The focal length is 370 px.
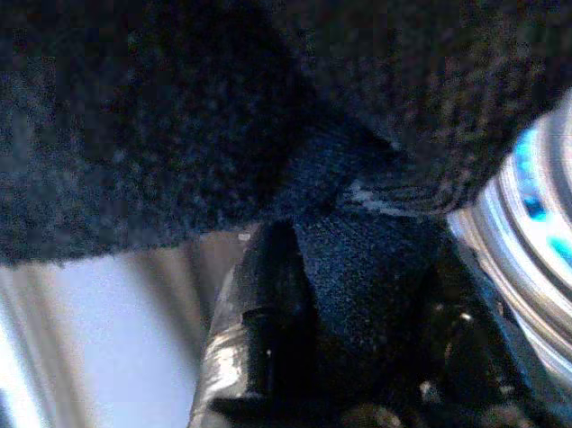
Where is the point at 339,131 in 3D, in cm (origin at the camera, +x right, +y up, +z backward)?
(0.8, 1.2, -5.2)

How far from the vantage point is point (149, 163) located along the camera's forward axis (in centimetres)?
5.1

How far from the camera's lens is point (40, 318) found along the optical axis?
20.4 cm

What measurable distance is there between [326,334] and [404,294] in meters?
0.015

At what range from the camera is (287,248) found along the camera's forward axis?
0.066 metres

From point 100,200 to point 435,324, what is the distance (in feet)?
0.185

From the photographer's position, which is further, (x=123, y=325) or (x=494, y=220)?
(x=494, y=220)

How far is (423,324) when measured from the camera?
0.063 metres

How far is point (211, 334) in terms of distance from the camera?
2.43 inches

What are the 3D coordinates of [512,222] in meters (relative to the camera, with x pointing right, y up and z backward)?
(0.290, -0.011, -0.463)

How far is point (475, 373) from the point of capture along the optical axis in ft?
0.184

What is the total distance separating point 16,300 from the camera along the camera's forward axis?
198 millimetres

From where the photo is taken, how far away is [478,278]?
0.205 ft

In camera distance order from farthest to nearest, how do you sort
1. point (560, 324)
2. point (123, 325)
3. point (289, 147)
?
1. point (560, 324)
2. point (123, 325)
3. point (289, 147)

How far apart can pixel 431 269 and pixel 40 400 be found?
22.0cm

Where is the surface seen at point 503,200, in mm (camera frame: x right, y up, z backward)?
(279, 17, -464)

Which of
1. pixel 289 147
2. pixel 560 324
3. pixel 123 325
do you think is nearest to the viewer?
pixel 289 147

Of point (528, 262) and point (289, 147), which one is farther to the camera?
point (528, 262)

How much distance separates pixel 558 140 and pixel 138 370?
0.488m

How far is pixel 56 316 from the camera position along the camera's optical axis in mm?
210

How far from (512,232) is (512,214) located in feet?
0.078

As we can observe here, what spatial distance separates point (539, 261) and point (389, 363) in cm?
49.2

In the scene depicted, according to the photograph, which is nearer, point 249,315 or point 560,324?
point 249,315
